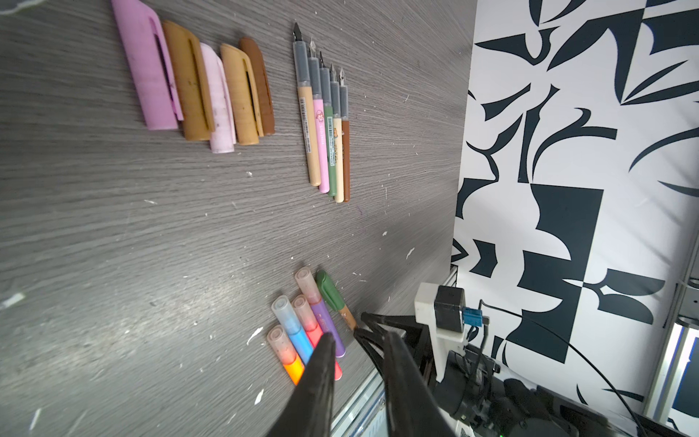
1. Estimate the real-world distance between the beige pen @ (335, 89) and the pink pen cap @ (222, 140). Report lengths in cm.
11.9
